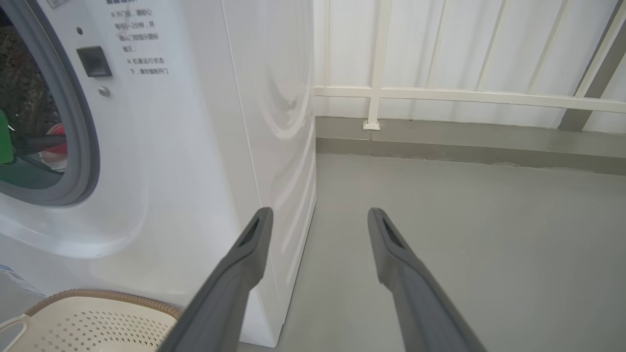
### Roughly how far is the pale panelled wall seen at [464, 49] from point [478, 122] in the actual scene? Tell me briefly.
Approximately 0.350m.

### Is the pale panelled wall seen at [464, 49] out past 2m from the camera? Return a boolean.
False

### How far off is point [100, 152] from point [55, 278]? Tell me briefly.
Looks like 0.360m.

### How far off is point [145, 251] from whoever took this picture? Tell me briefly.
It's roughly 0.292m from the lens.

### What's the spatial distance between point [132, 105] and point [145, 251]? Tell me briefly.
That's roughly 0.194m.

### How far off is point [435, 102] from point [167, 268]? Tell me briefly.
That's roughly 1.243m.

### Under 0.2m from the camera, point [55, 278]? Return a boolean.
False

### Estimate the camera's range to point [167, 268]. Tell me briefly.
Close to 0.306m.

